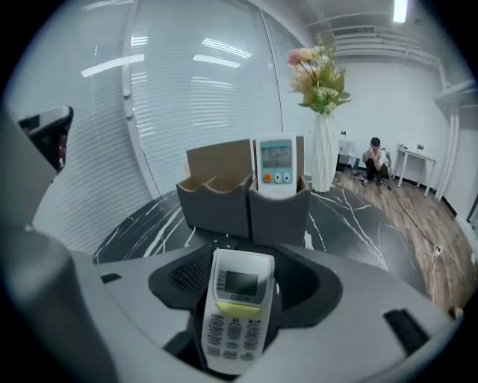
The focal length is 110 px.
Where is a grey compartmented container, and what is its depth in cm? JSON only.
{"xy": [278, 221], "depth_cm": 15.8}
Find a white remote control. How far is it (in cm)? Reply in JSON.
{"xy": [241, 280], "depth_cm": 7.9}
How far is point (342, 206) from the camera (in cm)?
22.6
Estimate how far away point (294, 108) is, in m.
0.993
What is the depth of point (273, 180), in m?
0.164
